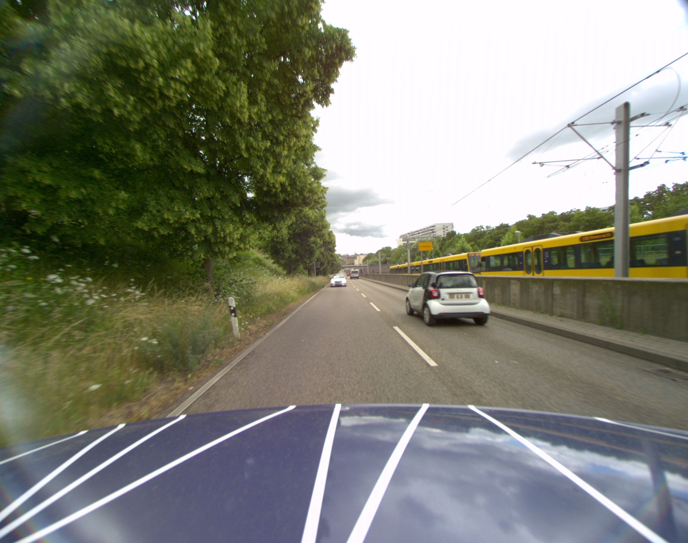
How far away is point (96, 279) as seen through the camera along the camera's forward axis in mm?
6561

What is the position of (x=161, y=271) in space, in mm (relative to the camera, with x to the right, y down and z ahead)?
(-6912, 18, 9614)

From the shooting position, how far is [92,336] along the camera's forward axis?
412 cm

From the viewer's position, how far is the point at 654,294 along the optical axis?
4.92 metres

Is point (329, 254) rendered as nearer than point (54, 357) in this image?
No

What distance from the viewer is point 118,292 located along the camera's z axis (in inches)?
261

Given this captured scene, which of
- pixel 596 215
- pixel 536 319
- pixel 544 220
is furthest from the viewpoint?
pixel 544 220

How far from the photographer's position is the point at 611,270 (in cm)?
1100

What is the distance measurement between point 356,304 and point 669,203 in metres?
48.4

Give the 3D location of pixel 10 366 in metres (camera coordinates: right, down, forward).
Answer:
(-4.02, 1.13, 3.00)

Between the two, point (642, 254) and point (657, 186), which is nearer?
point (642, 254)

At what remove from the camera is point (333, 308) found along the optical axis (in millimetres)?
11971

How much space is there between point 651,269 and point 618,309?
22.4 feet

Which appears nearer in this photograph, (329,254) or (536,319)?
(536,319)

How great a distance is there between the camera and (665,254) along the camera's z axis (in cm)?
1135

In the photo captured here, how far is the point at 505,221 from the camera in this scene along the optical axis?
2902 inches

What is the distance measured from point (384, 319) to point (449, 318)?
134 inches

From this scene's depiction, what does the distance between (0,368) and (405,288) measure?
2098 centimetres

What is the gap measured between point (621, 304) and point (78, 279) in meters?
12.1

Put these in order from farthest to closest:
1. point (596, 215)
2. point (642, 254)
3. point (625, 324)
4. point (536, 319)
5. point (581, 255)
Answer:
point (596, 215), point (581, 255), point (642, 254), point (536, 319), point (625, 324)

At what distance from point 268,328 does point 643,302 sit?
850cm

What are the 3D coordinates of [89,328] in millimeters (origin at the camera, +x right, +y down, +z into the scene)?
(-4402, 990, 4360)

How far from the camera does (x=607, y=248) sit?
13403mm
